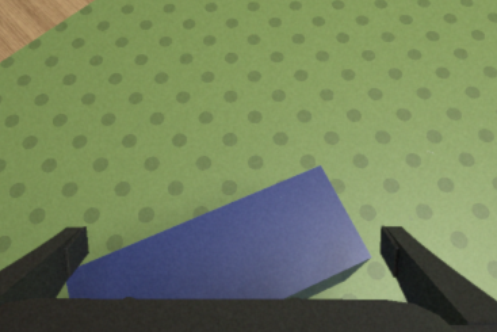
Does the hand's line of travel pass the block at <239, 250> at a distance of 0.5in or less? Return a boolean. False
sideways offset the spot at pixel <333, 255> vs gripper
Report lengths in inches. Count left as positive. -1.8
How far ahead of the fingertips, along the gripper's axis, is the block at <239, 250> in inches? 1.7
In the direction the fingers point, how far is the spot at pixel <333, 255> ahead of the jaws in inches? 1.7
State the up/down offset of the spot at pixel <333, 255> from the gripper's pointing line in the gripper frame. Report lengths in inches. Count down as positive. 1.1
